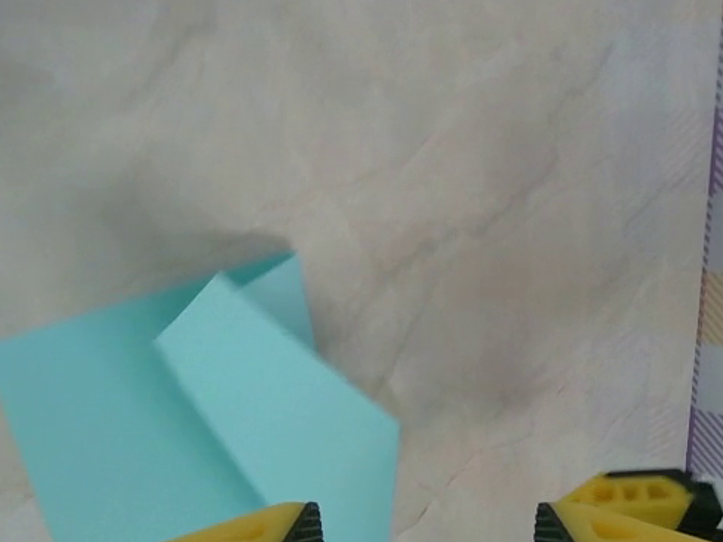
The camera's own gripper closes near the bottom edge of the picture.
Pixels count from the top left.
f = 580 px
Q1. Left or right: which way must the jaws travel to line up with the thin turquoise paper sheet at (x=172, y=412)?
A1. The thin turquoise paper sheet at (x=172, y=412)? left.

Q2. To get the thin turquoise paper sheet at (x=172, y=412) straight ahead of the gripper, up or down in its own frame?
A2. You'd move down.

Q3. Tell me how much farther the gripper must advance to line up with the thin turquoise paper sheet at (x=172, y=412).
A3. That'd be 77 mm.

